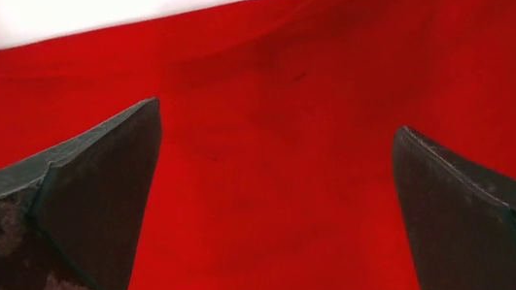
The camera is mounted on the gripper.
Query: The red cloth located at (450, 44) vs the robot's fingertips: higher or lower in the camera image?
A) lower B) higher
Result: B
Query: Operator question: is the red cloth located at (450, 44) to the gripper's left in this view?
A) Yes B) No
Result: B
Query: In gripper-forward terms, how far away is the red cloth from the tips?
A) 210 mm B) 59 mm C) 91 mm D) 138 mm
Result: B
